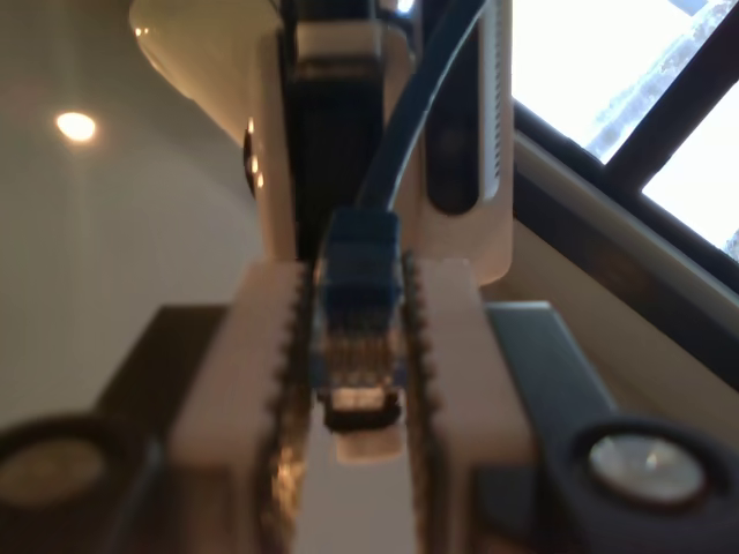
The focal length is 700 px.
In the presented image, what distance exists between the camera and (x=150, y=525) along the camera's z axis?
7.0 cm

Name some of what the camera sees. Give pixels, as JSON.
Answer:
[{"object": "clear plug", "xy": [358, 388]}, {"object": "cable", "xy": [398, 140]}]

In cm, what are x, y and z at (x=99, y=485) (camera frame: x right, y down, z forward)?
(-2.6, 2.0, 6.9)

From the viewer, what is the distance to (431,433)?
8.1 cm

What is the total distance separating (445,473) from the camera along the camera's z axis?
76mm

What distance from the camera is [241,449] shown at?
7.9cm

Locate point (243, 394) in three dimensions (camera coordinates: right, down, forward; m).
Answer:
(-0.015, 0.014, 0.087)

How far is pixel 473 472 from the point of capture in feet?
0.250

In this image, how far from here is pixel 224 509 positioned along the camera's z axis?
0.073 m

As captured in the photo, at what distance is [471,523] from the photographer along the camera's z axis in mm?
72

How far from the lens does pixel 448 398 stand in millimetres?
86
